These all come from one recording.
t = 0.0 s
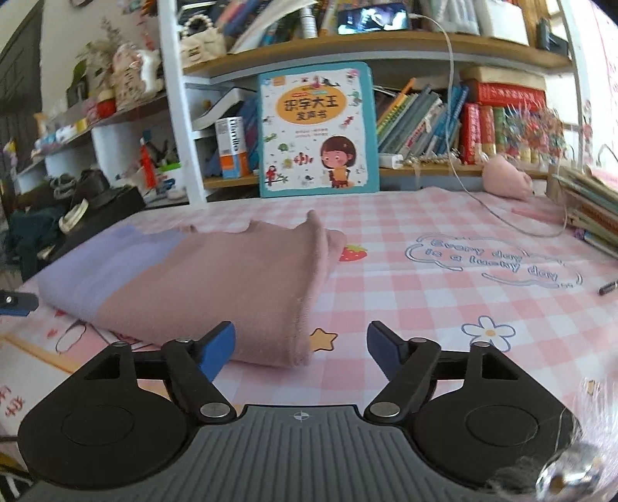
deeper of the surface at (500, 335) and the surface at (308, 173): surface at (308, 173)
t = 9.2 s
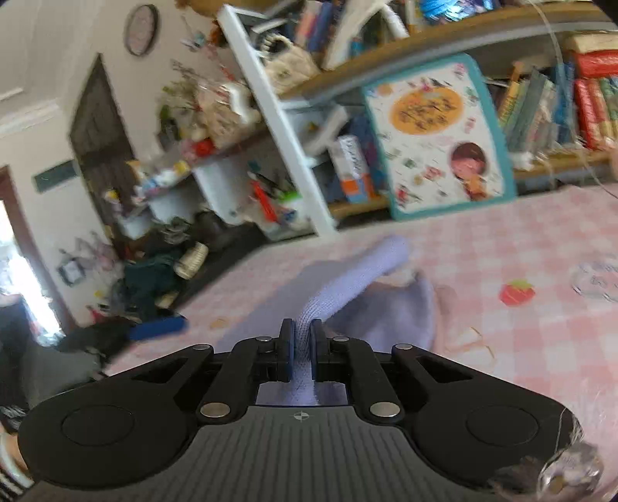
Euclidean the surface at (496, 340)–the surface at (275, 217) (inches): 24.7
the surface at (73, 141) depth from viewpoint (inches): 72.4
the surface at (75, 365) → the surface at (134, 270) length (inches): 22.3
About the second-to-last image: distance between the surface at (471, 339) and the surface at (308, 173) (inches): 18.0
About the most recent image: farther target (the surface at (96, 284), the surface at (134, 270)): surface at (96, 284)
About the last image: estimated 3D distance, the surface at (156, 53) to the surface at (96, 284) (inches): 78.0
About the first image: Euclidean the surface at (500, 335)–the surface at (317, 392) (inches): 5.4
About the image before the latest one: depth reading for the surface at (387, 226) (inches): 14.5
